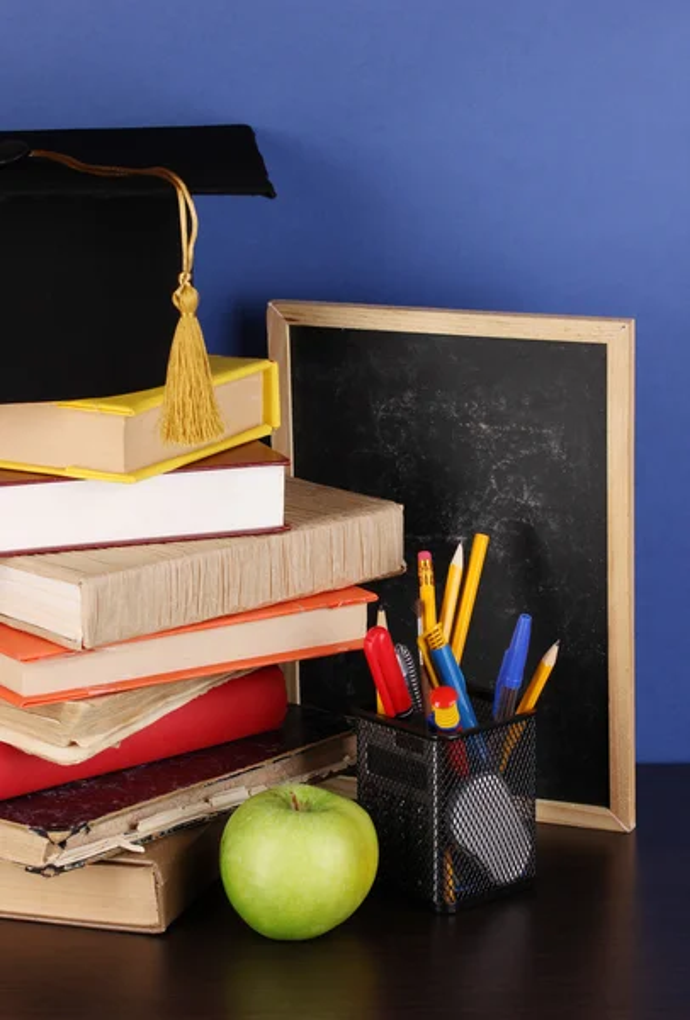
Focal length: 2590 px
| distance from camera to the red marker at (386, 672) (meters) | 1.39 |
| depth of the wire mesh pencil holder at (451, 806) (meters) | 1.36 |
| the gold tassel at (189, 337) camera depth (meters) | 1.34 |
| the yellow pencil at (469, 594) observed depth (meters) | 1.42 |
